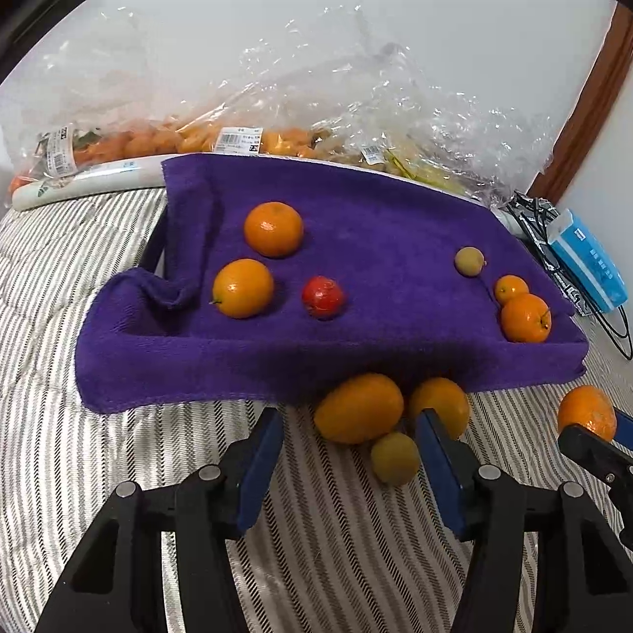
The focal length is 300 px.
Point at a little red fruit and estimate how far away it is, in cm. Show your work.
Location: (323, 297)
Edge pixels: (307, 282), (338, 313)
Span in the image = sqrt((338 - 307)**2 + (313 - 282)**2) = 44 px
Actual span ~ 2.5 cm
Depth = focal length * actual span / span in the image = 300 * 2.5 / 44 = 17.0 cm
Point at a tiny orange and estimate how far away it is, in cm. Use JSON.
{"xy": [511, 288], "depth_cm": 23.0}
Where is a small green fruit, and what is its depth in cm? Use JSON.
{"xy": [394, 457], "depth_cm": 12.5}
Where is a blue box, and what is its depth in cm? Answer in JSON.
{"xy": [586, 265], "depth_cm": 32.9}
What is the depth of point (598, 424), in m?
0.112
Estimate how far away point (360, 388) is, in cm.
13.3
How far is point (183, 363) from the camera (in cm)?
11.0
